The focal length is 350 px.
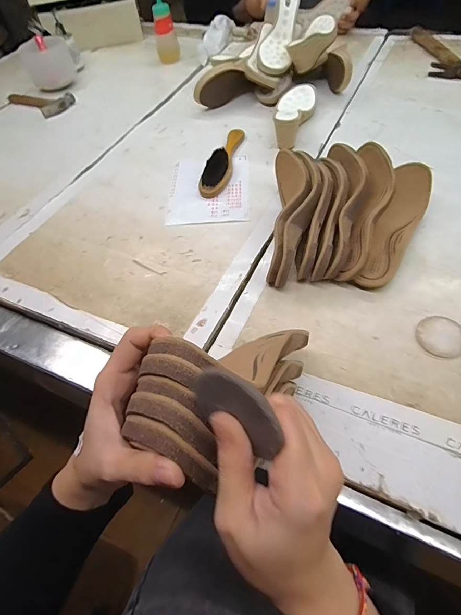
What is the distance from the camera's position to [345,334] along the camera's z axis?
0.447 m

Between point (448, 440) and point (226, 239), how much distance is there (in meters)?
0.405

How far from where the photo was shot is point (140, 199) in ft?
2.158

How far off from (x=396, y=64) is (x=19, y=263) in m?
0.988

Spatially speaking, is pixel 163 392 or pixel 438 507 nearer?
pixel 163 392

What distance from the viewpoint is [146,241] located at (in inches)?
23.17

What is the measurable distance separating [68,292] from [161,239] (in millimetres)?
168

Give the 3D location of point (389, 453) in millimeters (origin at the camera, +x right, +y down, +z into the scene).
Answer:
(164, 151, 355)

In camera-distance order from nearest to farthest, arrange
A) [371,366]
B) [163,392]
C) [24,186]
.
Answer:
[163,392] < [371,366] < [24,186]

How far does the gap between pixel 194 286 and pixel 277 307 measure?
126 millimetres

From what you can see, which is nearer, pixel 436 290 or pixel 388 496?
pixel 388 496

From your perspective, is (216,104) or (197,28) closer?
(216,104)

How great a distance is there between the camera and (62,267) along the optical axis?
56.0 cm

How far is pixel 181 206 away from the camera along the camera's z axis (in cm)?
63.4

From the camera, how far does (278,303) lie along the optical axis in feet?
1.613

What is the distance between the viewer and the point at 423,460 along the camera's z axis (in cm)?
34.8

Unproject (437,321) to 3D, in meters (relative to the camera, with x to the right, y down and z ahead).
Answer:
(0.263, 0.017, 0.440)

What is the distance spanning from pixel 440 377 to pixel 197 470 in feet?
1.082

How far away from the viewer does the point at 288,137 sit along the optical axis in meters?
0.689

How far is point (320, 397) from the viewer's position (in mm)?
401

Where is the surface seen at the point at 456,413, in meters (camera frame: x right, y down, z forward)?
(0.242, 0.114, 0.370)

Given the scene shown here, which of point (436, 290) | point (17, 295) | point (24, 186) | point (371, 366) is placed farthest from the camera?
point (24, 186)

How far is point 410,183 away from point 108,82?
0.892 metres
